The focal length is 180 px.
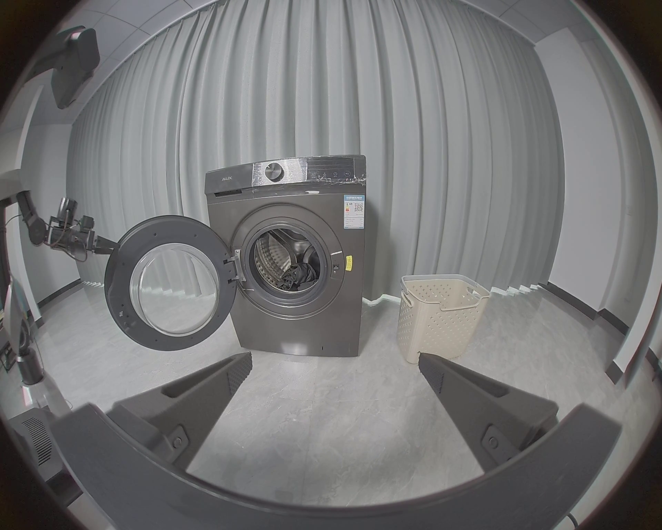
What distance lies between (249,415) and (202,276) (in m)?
1.150

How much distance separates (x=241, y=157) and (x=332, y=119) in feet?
2.055

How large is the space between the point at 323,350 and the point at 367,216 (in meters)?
0.811

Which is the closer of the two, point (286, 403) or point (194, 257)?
point (194, 257)

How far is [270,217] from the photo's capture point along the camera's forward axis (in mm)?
599

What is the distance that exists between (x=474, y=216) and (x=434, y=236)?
368mm

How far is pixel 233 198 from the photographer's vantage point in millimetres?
571

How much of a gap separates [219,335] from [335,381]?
725mm

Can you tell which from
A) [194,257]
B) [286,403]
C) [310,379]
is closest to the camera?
[194,257]

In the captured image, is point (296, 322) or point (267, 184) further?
point (296, 322)

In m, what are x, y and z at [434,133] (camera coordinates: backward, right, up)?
(-0.881, 0.661, 0.837)

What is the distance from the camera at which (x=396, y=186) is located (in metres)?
1.052

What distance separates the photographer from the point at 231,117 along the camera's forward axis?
88.8 centimetres

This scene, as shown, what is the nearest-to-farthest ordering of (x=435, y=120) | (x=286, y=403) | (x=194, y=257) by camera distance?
(x=194, y=257), (x=286, y=403), (x=435, y=120)

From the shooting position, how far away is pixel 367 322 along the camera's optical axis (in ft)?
3.459

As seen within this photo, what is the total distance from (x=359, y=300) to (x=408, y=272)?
0.703 m

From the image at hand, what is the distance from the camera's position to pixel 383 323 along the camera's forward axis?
1039mm

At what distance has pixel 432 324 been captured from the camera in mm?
636

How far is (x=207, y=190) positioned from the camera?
558mm

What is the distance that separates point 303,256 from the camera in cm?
92.4

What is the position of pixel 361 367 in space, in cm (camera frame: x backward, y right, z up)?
(-73.5, 13.8, -46.8)

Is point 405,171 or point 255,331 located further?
point 405,171

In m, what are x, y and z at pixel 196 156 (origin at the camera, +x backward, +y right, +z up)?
(-0.977, -0.968, 0.777)
